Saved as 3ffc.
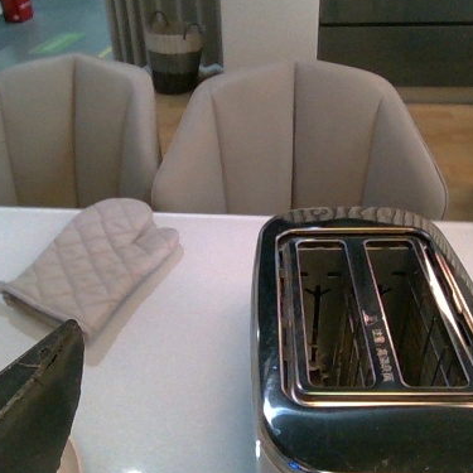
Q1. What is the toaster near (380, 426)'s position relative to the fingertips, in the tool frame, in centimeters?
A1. Right: 6.1 centimeters, down: 14.9 centimeters and forward: 9.7 centimeters

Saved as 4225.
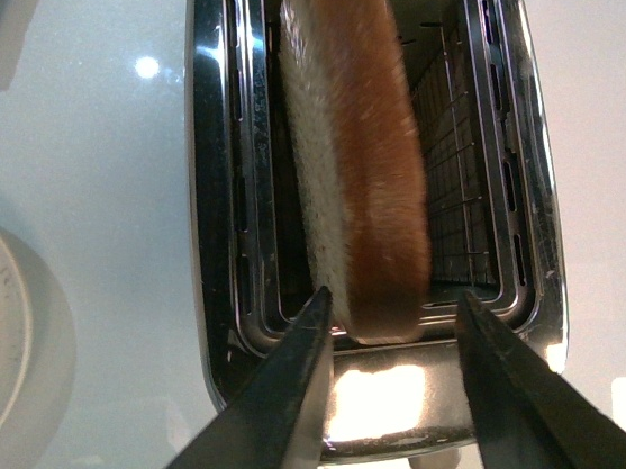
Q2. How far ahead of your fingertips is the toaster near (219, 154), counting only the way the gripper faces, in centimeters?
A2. Approx. 8.4 centimeters

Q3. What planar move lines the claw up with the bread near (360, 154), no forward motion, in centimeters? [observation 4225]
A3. Left: 0.8 centimeters and up: 2.6 centimeters

